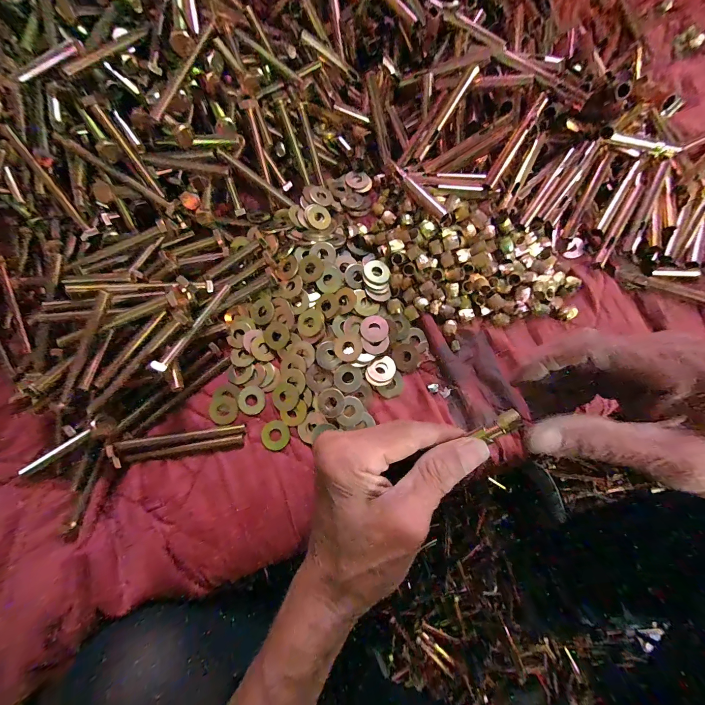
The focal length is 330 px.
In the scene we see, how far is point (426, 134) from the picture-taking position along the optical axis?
0.323 m

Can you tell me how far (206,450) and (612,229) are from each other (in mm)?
419

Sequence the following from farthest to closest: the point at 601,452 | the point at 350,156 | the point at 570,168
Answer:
the point at 350,156, the point at 570,168, the point at 601,452

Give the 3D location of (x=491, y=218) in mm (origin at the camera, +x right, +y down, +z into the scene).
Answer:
(127, -123, 302)

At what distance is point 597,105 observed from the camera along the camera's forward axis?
29.4 cm

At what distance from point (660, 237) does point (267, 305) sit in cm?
37.0

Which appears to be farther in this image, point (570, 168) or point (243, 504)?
point (570, 168)

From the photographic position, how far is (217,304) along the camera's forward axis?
0.290m

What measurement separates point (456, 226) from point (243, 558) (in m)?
0.336

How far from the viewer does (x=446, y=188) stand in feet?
1.014

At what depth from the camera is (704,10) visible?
418 mm

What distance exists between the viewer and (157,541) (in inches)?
10.16

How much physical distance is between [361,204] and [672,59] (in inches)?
16.91

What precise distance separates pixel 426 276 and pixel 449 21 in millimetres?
242

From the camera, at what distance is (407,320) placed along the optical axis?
305 millimetres

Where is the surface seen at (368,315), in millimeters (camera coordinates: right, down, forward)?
(14, -34, 298)

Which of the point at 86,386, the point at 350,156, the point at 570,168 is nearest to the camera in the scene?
the point at 86,386

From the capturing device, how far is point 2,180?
30.0cm

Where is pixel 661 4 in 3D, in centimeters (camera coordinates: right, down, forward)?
(39.7, -44.8, 42.2)

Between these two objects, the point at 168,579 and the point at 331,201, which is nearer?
the point at 168,579

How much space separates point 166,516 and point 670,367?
0.339m

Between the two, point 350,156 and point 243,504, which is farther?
point 350,156

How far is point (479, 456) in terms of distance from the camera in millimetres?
193
